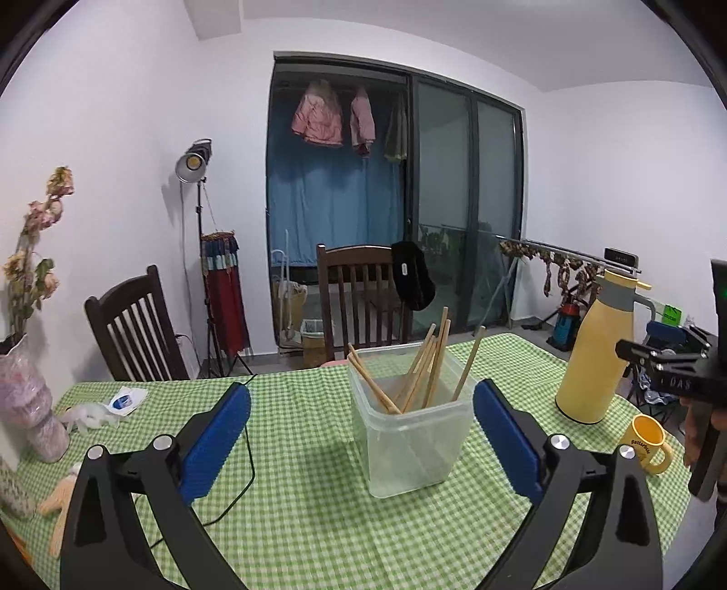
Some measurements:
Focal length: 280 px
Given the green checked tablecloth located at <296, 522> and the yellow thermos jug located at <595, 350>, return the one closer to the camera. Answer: Closer: the green checked tablecloth
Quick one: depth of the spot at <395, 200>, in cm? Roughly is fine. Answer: Looks like 297cm.
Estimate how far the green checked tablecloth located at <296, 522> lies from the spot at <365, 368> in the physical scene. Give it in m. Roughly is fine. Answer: Approximately 0.24m.
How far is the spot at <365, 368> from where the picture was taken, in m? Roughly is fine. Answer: Roughly 0.39m from the viewpoint.
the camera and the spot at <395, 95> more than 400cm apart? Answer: Nope
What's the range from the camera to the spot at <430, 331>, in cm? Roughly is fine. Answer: I'd say 41cm.
